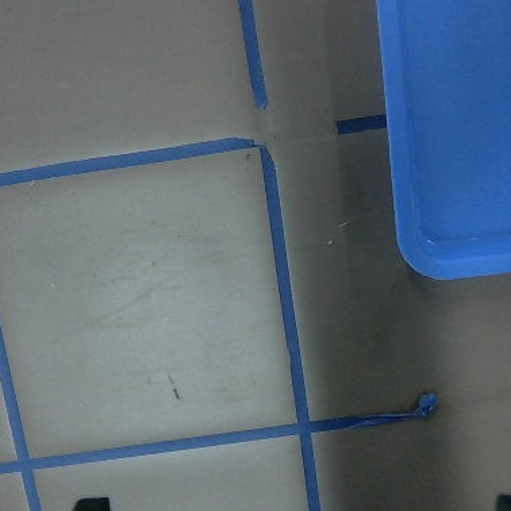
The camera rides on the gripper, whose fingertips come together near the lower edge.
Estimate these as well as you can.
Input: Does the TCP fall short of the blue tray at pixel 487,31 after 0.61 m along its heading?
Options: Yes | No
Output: No
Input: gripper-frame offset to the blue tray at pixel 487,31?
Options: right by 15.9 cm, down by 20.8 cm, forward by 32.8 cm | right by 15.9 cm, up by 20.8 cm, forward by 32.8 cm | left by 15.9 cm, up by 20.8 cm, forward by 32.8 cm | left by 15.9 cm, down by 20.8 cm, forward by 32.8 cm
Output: right by 15.9 cm, up by 20.8 cm, forward by 32.8 cm
